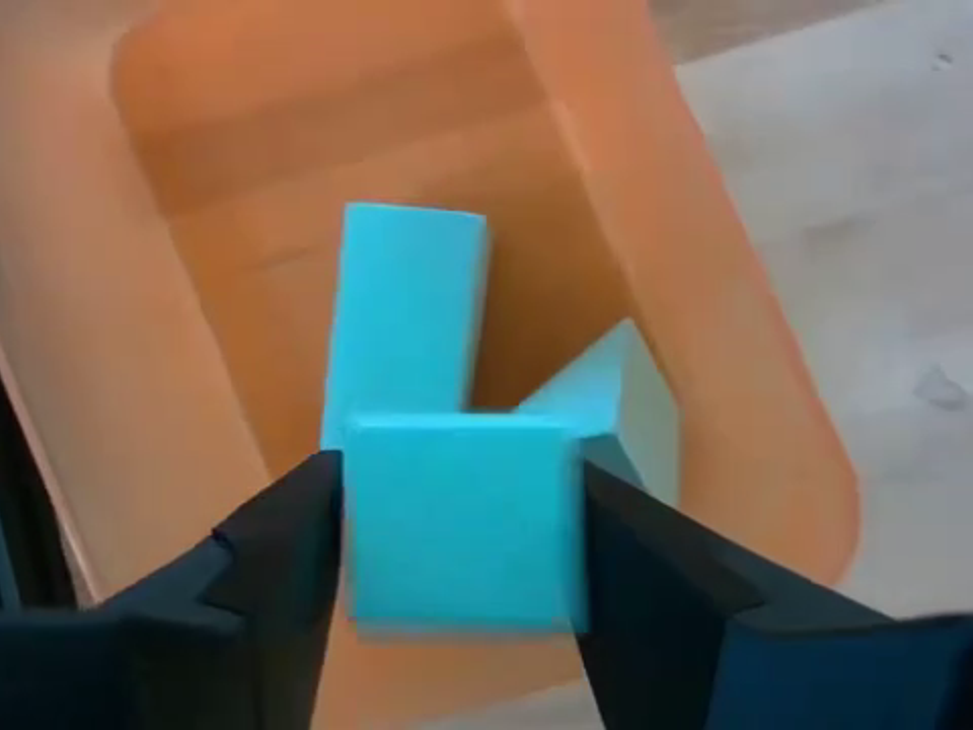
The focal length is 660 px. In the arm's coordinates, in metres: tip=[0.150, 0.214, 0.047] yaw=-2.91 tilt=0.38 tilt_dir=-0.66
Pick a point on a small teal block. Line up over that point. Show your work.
Small teal block: pixel (463, 479)
Where the gripper would land: (454, 485)
Error right in the picture ≈ 0.005 m
Error up in the picture ≈ 0.007 m
Picture right, in the arm's axes = (cos(yaw), sin(yaw)) = (cos(-2.91), sin(-2.91)) = (-0.973, -0.230)
Picture up, in the arm's axes = (-sin(yaw), cos(yaw)) = (0.230, -0.973)
Move = error right × picture right + error up × picture up = 0.005 × (-0.973, -0.230) + 0.007 × (0.230, -0.973) = (-0.003, -0.008) m
Goal = tip + move = (0.150, 0.214) + (-0.003, -0.008) = (0.147, 0.206) m
Length of the move = √((-0.003)² + (-0.008)²) = 0.009 m
Lined up before the move (within 0.02 m)? 0.009 < 0.02, so yes
